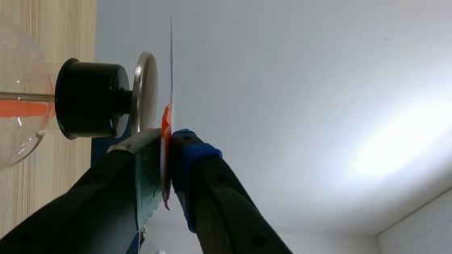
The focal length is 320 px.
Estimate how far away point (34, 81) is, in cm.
13.8
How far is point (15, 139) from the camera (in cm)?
14.4
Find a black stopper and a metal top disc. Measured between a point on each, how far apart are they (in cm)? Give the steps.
Black stopper: at (94, 93), depth ≈ 13.9 cm
Metal top disc: at (140, 89), depth ≈ 13.7 cm
Offset in the image plane ≈ 2.1 cm
Depth offset = 13.9 - 13.7 = 0.2 cm
Total distance = √(offset in the image plane² + depth offset²) = √(2.1² + 0.2²) = 2.1 cm
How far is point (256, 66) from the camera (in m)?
1.233
